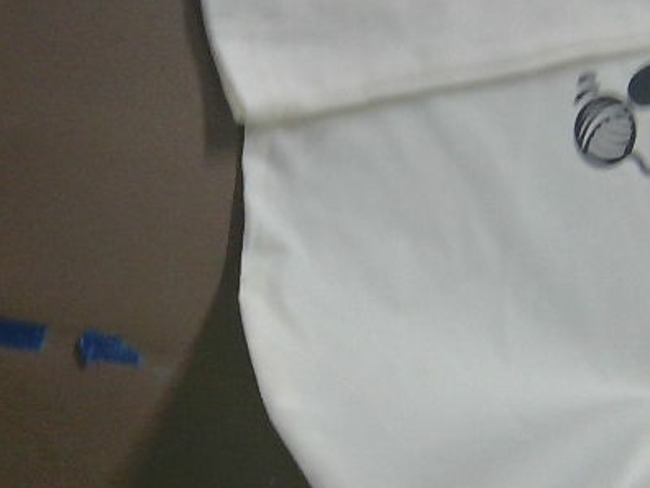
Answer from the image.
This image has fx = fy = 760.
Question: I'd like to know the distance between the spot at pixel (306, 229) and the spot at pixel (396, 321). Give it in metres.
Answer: 0.055 metres

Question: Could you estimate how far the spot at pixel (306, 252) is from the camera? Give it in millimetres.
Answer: 313 millimetres

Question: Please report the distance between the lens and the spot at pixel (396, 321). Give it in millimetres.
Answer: 323 millimetres

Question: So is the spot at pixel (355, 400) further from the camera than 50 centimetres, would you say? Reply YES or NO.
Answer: NO

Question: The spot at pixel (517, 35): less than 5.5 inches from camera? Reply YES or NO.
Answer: NO

